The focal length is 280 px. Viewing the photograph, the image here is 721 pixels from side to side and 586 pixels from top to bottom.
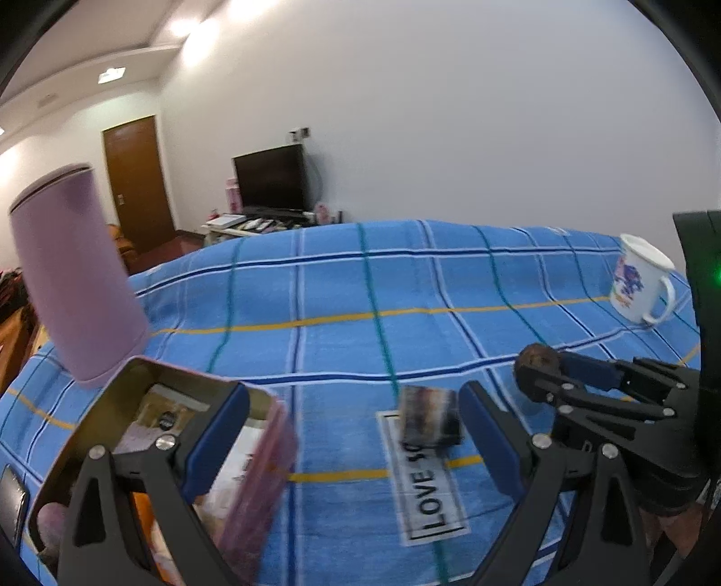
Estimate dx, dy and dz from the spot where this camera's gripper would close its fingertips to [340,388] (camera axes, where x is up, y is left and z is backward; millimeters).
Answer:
(-25, 9, -70)

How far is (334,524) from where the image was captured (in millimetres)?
117

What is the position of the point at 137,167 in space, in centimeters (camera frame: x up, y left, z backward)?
(202.0, 307.3, -263.5)

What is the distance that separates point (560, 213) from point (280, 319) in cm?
125.8

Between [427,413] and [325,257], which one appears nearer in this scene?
[427,413]

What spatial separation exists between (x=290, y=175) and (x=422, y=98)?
92.6 cm

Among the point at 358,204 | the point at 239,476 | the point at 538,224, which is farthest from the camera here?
the point at 358,204

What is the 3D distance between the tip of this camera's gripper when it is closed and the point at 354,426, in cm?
6.2

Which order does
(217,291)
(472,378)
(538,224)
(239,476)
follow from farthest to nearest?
(538,224) → (217,291) → (472,378) → (239,476)

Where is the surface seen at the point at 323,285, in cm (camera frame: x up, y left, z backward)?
(2.4, 3.1, -29.2)

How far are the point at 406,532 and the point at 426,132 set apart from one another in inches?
56.27

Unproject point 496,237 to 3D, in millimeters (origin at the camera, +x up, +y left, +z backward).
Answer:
(91, -185, -313)

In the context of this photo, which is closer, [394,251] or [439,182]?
[394,251]

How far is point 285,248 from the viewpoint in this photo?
1.033 ft

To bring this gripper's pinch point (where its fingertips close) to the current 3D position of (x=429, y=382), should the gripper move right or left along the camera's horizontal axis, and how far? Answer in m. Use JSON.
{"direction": "right", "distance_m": 0.059}

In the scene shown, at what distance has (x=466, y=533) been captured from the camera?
0.336 ft

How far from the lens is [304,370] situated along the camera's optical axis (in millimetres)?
216

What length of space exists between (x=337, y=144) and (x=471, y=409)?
1664mm

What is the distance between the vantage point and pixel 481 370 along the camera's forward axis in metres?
0.200

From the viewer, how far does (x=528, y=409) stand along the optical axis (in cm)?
16.3

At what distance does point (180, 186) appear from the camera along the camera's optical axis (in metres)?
2.906

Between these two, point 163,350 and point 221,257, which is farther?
point 221,257

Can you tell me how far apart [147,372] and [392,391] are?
20.2cm

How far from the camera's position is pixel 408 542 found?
0.104 meters

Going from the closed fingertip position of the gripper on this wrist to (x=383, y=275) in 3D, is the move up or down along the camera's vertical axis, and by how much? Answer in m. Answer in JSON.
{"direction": "up", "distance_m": 0.071}

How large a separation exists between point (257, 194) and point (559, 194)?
1.898m

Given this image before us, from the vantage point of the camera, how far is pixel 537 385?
12.8 cm
